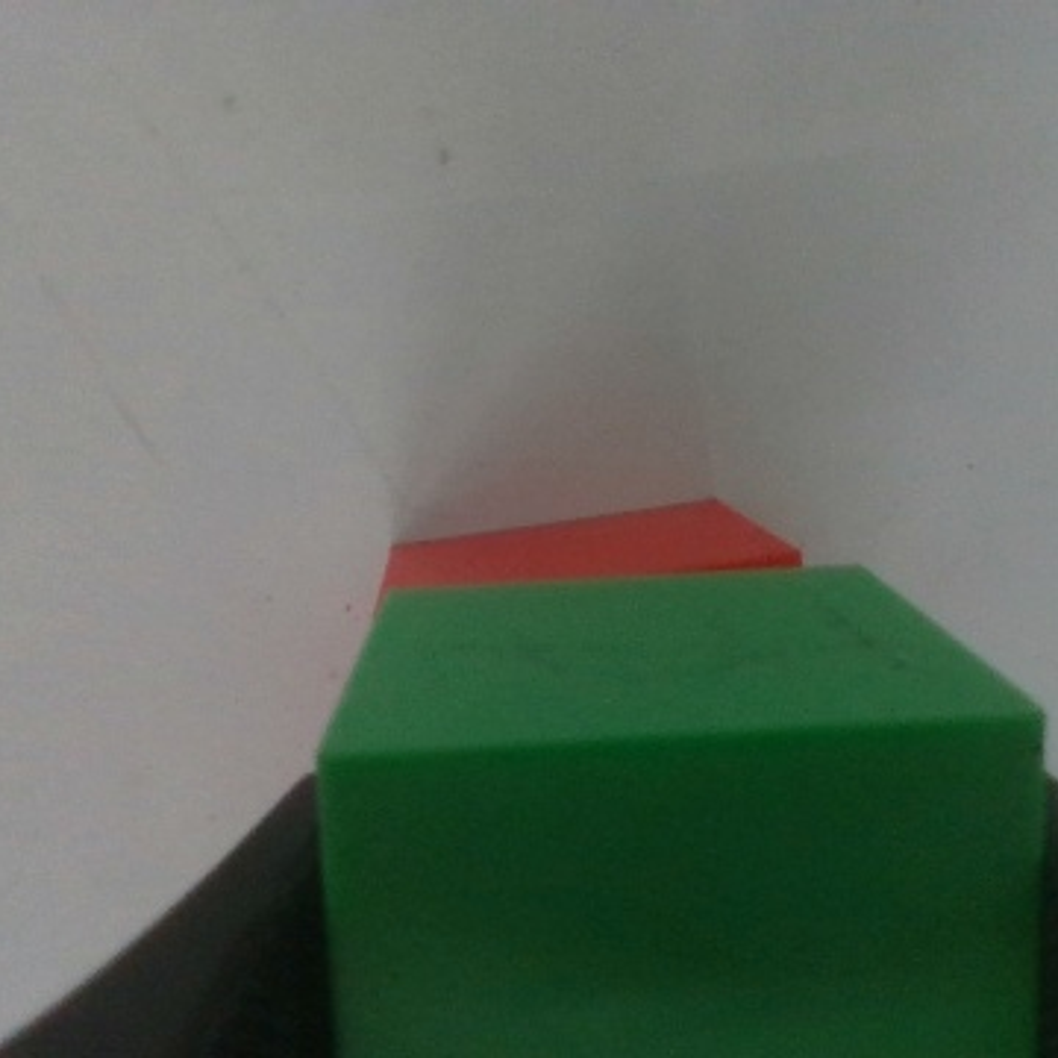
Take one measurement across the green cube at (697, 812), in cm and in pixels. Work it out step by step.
Actual size ≈ 5.5 cm
Opposite edges: (321, 812), (1041, 812)
Size in the image = 1041 - 321 = 720 px
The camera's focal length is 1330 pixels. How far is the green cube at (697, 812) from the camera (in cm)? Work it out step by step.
Distance = focal length × actual size / size in the image = 1330 × 5.5 / 720 = 10.2 cm
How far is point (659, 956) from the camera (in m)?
0.111
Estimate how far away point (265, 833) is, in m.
0.105
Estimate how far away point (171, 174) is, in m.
0.185
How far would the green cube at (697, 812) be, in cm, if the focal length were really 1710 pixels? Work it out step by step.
Distance = focal length × actual size / size in the image = 1710 × 5.5 / 720 = 13.1 cm
